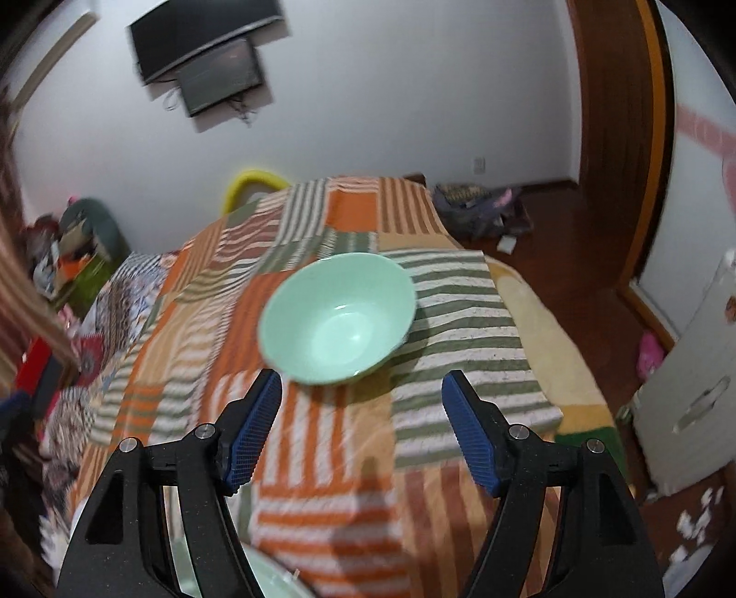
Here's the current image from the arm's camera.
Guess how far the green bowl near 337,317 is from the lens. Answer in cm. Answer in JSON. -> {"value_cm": 30.5}
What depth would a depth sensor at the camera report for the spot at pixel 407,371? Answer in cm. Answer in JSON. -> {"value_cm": 23.3}
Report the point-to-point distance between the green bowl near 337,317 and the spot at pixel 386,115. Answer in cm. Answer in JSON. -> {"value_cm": 131.7}
